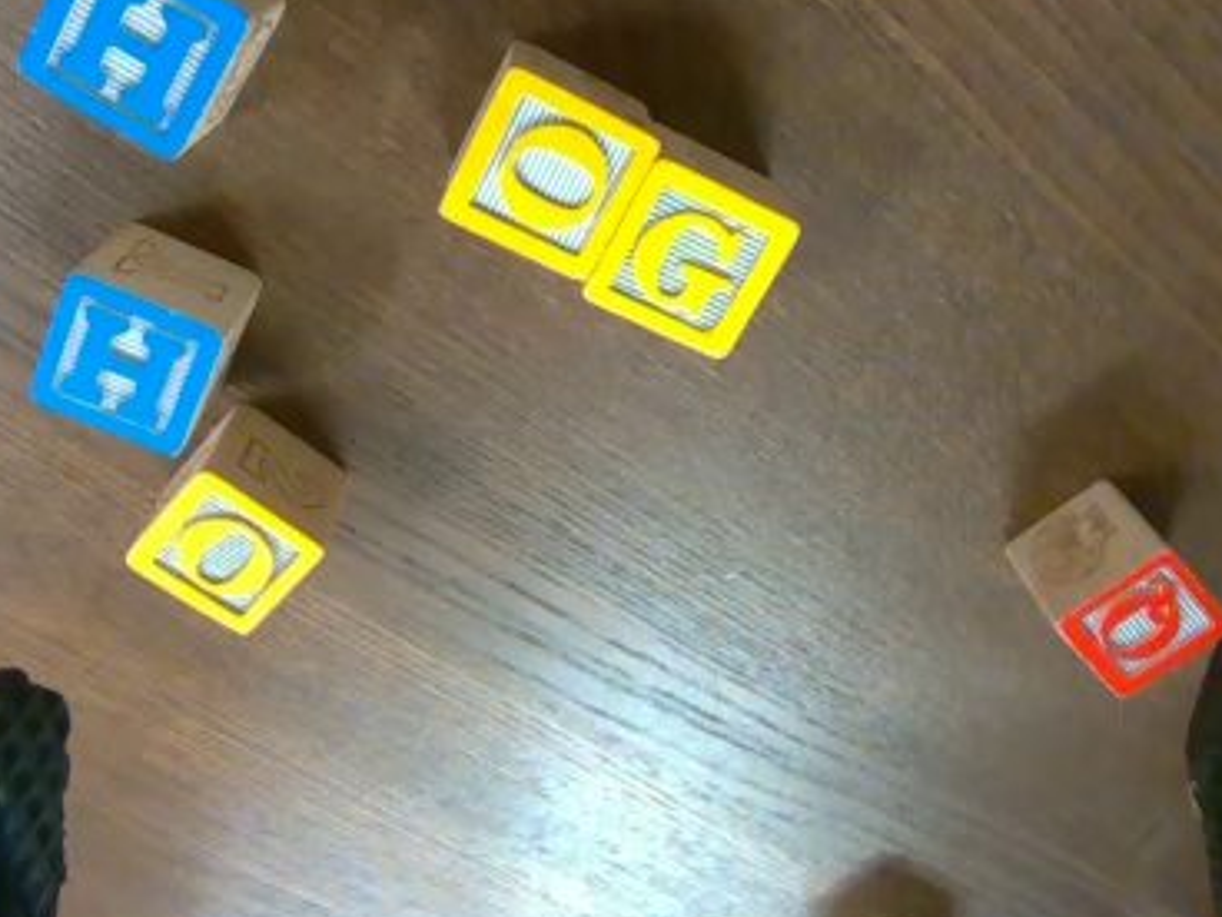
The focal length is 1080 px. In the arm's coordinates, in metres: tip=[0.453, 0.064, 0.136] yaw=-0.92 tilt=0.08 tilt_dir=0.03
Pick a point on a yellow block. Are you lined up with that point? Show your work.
Yellow block: pixel (702, 247)
Where the gripper would land: (563, 287)
Error right in the picture ~ 0.025 m
Error up in the picture ~ 0.008 m
Picture right, in the arm's axes = (cos(yaw), sin(yaw)) = (cos(-0.92), sin(-0.92)) = (0.606, -0.796)
Picture up, in the arm's axes = (-sin(yaw), cos(yaw)) = (0.796, 0.606)
Move = error right * picture right + error up * picture up = 0.025 * (0.606, -0.796) + 0.008 * (0.796, 0.606) = (0.022, -0.015) m
Target = tip + move = (0.453, 0.064) + (0.022, -0.015) = (0.475, 0.049) m
Distance to move = sqrt(0.022**2 + (-0.015)**2) = 0.027 m
Lined up (within 0.02 m)? 0.027 >= 0.02, so no
